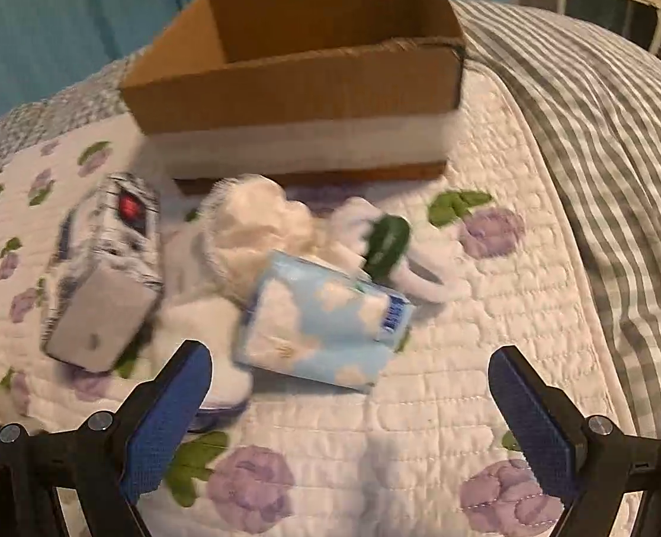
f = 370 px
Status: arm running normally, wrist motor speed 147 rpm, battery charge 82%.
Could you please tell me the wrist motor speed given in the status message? The wrist motor speed is 147 rpm.
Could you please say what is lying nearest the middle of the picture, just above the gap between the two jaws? It is a light blue packet with a pattern of white clouds.
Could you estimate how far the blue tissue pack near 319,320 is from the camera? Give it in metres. 0.160m
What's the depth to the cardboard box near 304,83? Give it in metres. 0.180m
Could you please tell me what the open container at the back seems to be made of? It seems to be made of brown cardboard.
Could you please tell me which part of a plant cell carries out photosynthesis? The chloroplast
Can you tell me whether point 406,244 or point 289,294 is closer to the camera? point 289,294
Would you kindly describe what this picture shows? A gripper's two dark jaws reach over a floral quilt where a light blue packet, some soft white items and a grey patterned boxy object lie in front of an open box.
